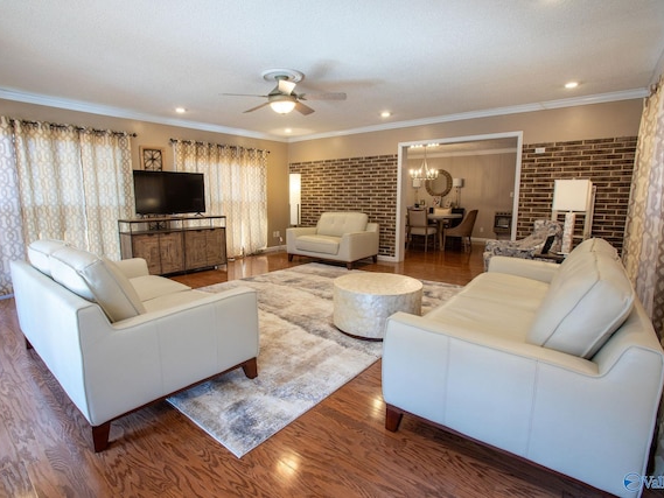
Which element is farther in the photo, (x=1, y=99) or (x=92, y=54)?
(x=1, y=99)

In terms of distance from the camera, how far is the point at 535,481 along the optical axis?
57.5 inches

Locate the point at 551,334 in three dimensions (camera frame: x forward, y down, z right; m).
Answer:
(1.41, 0.34, 0.88)

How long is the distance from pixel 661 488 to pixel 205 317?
214cm

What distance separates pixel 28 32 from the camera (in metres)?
2.38

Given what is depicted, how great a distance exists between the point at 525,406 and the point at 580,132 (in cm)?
438

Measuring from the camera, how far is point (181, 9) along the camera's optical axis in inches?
84.3

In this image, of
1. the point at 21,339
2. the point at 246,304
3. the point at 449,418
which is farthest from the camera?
the point at 21,339

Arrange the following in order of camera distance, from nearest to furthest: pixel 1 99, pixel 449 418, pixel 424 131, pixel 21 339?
pixel 449 418 < pixel 21 339 < pixel 1 99 < pixel 424 131

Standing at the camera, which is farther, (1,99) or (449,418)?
(1,99)

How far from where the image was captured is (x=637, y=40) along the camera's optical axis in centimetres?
270

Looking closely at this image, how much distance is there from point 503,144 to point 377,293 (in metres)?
6.85

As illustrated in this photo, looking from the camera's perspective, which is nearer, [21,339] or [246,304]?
[246,304]

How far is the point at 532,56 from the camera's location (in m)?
2.97

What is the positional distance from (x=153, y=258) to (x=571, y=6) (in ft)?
16.3

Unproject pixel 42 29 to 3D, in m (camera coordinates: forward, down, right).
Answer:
(2.35, -1.55, -2.05)

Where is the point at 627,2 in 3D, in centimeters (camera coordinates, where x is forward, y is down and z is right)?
(218, -152, 182)

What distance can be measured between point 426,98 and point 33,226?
16.4 feet

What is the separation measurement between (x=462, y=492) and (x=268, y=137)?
21.5 feet

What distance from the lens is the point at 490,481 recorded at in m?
1.46

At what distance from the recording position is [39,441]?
161 centimetres

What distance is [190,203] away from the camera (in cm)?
532

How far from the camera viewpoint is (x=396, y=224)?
6.07m
